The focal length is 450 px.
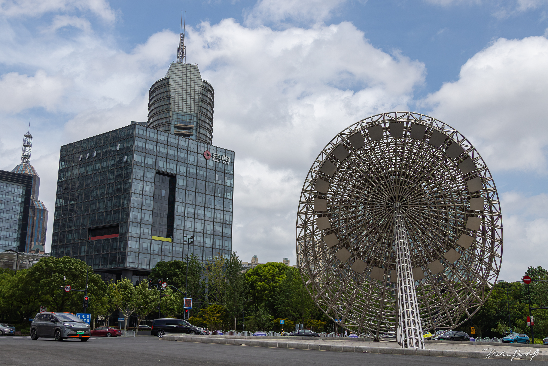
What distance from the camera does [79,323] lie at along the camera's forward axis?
27.2m

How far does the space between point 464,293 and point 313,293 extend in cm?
1106

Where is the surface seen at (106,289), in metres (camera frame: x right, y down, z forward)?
(-28.02, 17.87, 75.88)

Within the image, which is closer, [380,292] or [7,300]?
[380,292]

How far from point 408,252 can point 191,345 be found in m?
15.4

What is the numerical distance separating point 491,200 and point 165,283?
146 ft

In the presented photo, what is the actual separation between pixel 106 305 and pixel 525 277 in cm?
5974

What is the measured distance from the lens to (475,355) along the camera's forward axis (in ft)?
74.5

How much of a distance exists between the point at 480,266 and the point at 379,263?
6.93 meters

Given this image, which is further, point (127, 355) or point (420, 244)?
point (420, 244)

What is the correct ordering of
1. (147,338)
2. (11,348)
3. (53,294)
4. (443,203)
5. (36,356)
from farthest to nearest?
(53,294) → (147,338) → (443,203) → (11,348) → (36,356)

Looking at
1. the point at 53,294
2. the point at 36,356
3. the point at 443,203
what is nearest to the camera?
the point at 36,356

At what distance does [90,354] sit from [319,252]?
19560 mm

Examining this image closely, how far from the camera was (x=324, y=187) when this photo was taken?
32.8 meters

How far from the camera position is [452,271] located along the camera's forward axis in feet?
105

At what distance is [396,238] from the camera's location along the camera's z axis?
1217 inches

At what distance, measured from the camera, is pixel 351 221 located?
32.2 meters

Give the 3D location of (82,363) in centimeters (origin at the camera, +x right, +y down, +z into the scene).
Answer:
(-546, 516, 1295)

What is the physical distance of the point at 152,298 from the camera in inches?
2751

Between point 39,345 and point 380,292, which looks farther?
point 380,292

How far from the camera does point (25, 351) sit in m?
17.7

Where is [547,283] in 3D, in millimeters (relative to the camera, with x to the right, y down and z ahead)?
(44166, 16249, 73250)

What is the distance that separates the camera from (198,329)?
4769 cm
